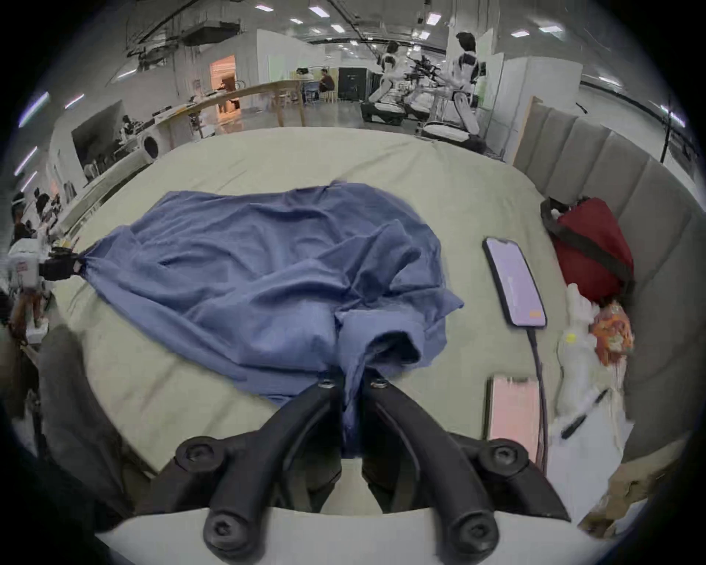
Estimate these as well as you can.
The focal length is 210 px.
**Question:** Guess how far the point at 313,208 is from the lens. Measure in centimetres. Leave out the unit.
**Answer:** 29.2

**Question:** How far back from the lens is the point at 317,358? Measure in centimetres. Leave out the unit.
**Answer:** 14.6

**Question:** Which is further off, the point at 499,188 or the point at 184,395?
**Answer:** point at 499,188

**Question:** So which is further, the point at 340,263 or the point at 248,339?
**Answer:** point at 340,263

